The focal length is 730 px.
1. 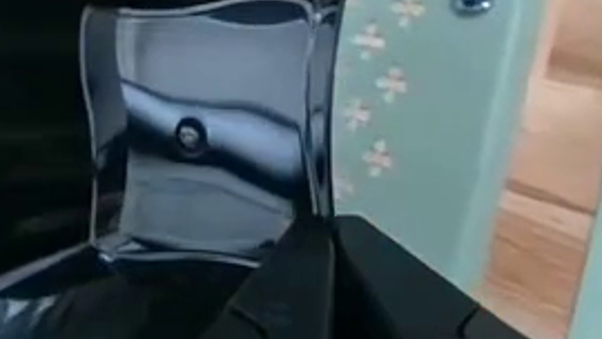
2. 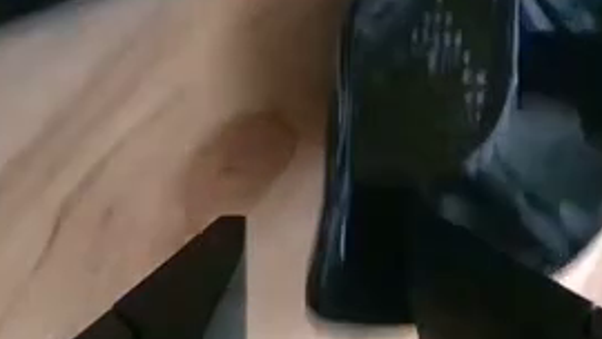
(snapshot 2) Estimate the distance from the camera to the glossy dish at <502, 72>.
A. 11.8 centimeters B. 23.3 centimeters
A

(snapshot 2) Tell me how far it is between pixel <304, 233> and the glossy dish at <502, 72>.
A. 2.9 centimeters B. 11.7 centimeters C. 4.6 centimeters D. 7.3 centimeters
C

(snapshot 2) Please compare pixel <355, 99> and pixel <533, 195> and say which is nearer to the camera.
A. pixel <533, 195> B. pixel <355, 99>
B

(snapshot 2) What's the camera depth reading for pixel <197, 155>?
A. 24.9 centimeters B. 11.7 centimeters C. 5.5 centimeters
B

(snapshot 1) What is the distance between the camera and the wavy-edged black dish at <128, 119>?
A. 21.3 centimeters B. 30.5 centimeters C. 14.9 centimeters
C

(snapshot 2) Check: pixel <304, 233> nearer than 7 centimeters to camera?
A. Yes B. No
B

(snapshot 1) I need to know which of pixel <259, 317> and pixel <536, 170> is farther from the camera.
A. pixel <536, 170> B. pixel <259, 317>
A

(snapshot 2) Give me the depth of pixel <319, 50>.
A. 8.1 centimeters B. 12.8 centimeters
B

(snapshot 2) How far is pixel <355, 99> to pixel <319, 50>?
1.9 centimeters

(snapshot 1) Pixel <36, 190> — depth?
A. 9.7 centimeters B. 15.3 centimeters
B

